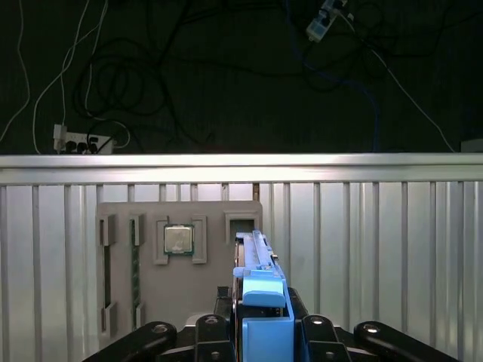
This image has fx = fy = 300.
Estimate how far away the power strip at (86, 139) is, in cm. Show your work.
True size ≈ 23.6 cm
Edges: (54, 138), (115, 140)
Apparent size = √((115 − 54)² + (140 − 138)²) = 61 px
Depth = focal length × true size ÷ apparent size = 300 × 23.6 ÷ 61 = 116.1 cm
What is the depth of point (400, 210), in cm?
39.7
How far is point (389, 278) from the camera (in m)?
0.397
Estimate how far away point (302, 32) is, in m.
1.205
